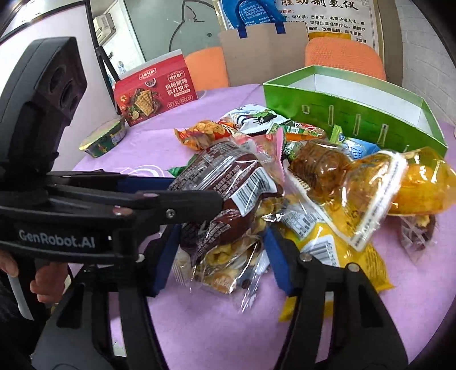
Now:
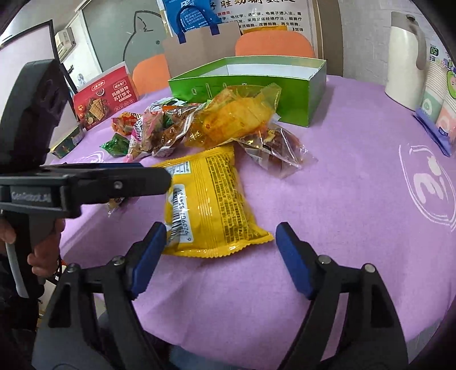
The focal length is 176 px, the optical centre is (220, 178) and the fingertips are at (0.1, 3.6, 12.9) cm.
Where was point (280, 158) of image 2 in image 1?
[425, 246]
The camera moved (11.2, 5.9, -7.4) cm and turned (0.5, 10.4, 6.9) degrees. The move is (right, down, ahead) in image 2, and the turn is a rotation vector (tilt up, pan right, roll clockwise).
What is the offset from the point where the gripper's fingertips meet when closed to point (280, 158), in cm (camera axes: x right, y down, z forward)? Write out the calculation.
Match in image 1: (425, 246)
Lens distortion: too large to triangulate
Estimated depth ≈ 15.6 cm
Right of the camera ≈ 5.6 cm
Down from the camera ≈ -1.9 cm
From the fingertips = (right, down, depth) - fingertips = (5.6, -1.9, 15.6) - (0.1, 3.6, 12.9) = (5.5, -5.5, 2.7) cm
Between the fingers? no
